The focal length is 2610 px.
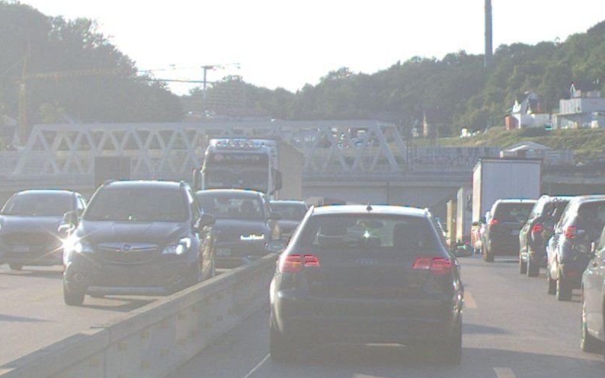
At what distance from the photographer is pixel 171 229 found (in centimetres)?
3443

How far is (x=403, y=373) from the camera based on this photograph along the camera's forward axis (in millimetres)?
21961

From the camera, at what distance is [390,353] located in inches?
952

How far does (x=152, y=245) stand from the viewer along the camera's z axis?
113 feet

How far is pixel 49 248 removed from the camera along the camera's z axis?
4850 cm

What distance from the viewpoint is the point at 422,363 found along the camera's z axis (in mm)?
22867
